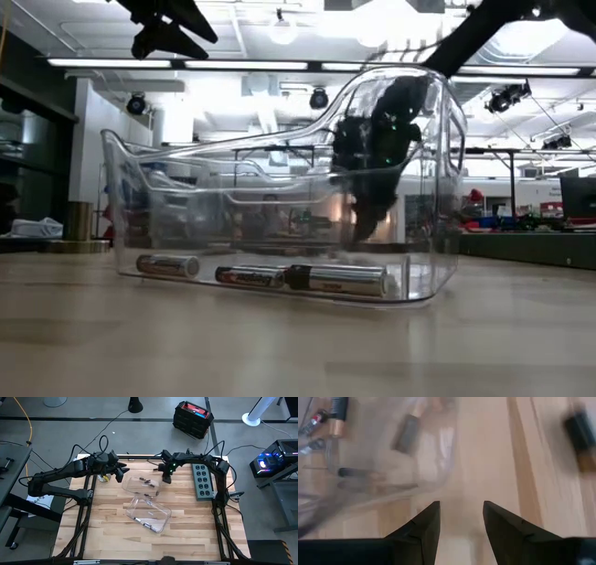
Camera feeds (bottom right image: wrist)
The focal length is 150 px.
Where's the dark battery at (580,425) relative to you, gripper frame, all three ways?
Right by 8.6 centimeters, then up by 5.5 centimeters, then forward by 2.4 centimeters

